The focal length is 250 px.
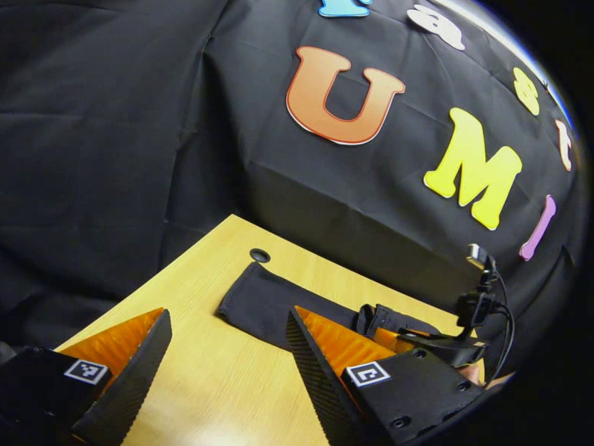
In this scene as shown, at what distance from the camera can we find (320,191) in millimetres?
633

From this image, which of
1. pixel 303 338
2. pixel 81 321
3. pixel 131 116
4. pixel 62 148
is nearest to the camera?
pixel 303 338

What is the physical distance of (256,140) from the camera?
59.9 cm

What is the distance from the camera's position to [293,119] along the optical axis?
1.902 ft

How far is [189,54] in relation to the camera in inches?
17.95

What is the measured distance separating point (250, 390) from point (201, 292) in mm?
207

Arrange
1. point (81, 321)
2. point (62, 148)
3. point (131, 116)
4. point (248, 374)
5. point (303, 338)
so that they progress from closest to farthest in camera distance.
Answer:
point (303, 338)
point (248, 374)
point (62, 148)
point (131, 116)
point (81, 321)

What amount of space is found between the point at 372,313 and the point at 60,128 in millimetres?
861

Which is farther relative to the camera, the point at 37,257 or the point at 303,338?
the point at 37,257

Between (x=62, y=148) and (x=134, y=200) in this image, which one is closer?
(x=62, y=148)

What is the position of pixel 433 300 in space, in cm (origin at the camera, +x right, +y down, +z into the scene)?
(50.5, 30.1, 72.3)

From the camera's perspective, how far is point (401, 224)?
2.097ft

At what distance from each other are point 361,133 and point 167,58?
554 millimetres

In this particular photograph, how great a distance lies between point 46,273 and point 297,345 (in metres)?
0.79

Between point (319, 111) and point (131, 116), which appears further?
point (319, 111)

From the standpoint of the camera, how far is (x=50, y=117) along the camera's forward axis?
0.27 m

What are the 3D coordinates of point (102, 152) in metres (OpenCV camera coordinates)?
(-0.463, -0.201, 0.423)

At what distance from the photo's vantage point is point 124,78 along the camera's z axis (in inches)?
14.40

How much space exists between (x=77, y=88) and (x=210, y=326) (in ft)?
2.10

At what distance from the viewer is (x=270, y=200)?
656mm

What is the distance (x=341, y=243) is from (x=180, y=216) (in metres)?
0.50

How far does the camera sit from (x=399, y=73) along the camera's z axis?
52.0cm

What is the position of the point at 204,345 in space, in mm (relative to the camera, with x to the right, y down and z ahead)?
(-119, 201, 285)
